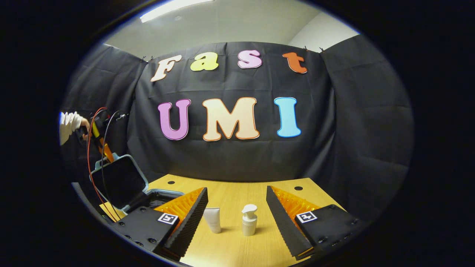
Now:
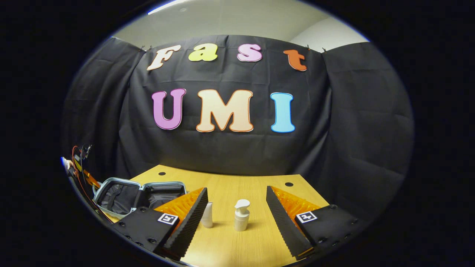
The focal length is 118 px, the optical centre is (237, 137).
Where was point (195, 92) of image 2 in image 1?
[199, 102]
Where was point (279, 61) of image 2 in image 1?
[279, 65]
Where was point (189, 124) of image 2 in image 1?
[196, 133]
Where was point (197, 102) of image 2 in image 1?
[202, 112]
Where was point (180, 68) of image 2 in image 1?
[184, 78]
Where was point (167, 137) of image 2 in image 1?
[175, 147]
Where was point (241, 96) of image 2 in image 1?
[245, 104]
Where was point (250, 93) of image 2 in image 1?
[253, 100]
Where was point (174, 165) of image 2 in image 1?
[183, 174]
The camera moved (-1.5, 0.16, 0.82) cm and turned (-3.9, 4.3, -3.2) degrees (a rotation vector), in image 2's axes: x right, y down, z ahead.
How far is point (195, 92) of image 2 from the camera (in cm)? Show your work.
In image 1: (199, 102)
Lens distortion: too large to triangulate
Estimated depth ≈ 72.9 cm
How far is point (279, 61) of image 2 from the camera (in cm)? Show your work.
In image 1: (279, 65)
Lens distortion: too large to triangulate
Estimated depth ≈ 78.4 cm
